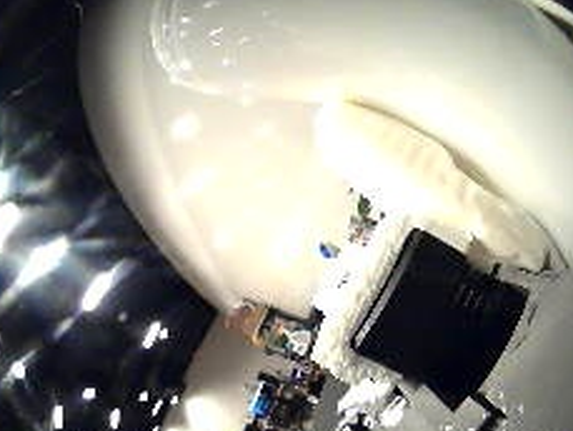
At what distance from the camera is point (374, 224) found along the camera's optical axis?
1.500 feet

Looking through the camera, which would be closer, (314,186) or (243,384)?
(314,186)

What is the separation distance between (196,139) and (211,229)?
880 mm

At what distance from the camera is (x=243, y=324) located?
2318 mm

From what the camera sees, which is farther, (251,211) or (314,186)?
(251,211)

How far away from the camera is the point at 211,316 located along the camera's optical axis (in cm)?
596.7

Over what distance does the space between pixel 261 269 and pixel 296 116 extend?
139.4 cm

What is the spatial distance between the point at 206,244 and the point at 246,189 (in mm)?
1170

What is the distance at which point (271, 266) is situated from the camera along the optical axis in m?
1.602

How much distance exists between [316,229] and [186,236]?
173.2cm

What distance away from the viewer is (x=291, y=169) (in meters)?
0.843

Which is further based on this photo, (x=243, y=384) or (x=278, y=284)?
(x=243, y=384)

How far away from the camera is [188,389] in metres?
4.090

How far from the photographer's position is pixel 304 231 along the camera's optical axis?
1084mm

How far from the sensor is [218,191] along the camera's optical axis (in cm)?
122.6

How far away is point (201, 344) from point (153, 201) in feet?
19.075

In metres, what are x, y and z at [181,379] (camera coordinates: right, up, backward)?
(-3.726, -5.050, -4.333)

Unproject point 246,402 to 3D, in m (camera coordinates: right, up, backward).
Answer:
(-1.441, -5.250, -3.831)

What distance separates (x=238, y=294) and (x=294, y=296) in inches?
51.93

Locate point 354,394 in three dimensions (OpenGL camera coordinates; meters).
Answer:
(0.163, -0.478, -0.343)

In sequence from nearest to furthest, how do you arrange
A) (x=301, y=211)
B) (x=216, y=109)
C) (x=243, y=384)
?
1. (x=216, y=109)
2. (x=301, y=211)
3. (x=243, y=384)

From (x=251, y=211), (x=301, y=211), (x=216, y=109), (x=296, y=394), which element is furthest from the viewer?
(x=296, y=394)

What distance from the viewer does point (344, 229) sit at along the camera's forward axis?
0.914 meters
